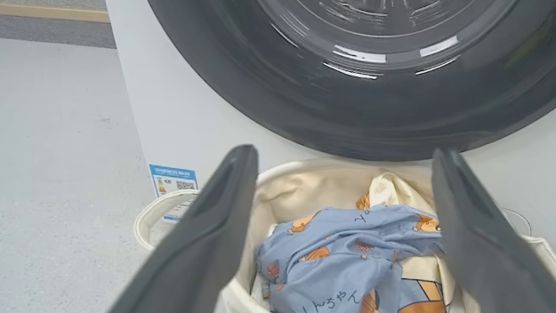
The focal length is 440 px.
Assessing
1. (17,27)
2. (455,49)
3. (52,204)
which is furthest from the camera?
(17,27)

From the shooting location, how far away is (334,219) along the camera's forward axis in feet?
1.553

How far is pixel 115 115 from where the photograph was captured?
1.094m

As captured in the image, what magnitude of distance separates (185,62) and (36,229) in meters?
0.467

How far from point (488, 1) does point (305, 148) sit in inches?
11.35

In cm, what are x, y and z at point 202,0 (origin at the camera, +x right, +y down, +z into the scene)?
(-7.6, -15.7, 44.8)

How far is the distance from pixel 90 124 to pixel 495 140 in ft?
2.955

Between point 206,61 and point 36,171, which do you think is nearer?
point 206,61

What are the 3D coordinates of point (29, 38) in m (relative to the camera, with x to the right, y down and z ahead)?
(-0.731, -0.354, 1.407)

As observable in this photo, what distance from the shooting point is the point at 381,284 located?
46.1 centimetres

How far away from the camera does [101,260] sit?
29.88 inches

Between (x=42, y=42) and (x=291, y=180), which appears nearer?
(x=291, y=180)

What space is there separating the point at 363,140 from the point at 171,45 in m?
0.248

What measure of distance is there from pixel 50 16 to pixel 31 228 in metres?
0.760

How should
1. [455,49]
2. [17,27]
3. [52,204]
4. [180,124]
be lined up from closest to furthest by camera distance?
1. [455,49]
2. [180,124]
3. [52,204]
4. [17,27]

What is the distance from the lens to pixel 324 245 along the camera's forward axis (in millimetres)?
456

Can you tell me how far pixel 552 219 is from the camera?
55.2cm

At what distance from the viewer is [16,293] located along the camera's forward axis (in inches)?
28.53

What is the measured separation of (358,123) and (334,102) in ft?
0.114

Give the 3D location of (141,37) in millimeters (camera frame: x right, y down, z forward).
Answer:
(-156, -138, 532)

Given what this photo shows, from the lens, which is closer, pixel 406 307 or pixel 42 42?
pixel 406 307

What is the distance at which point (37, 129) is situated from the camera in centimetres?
106.2

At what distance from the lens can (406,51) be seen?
45.6cm
